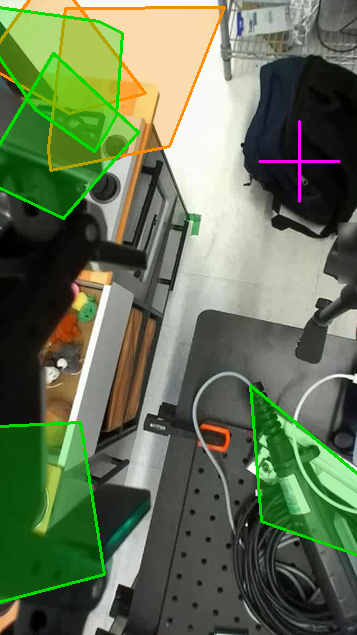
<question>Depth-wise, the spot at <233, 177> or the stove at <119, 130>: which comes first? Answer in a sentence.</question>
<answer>The stove at <119, 130> is the nearer one.</answer>
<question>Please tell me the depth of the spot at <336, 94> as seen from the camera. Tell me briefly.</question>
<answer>0.949 m, roughly.</answer>
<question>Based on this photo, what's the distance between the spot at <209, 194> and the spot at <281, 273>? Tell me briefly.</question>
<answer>Best guess: 0.356 m.</answer>
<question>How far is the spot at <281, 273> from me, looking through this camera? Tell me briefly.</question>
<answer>1.237 m or so.</answer>
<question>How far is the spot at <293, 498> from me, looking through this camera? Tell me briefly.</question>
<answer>0.548 m or so.</answer>
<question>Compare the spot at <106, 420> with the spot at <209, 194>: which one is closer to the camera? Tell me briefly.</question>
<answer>The spot at <106, 420>, it seems.</answer>
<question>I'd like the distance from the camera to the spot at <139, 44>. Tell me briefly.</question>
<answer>Roughly 1.454 m from the viewpoint.</answer>
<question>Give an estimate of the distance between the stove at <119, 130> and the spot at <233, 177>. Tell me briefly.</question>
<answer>About 0.647 m, straight-line.</answer>
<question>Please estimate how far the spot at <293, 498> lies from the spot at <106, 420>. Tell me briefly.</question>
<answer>Roughly 0.454 m.</answer>
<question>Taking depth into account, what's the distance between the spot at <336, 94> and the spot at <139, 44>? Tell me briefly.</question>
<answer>Roughly 0.858 m.</answer>
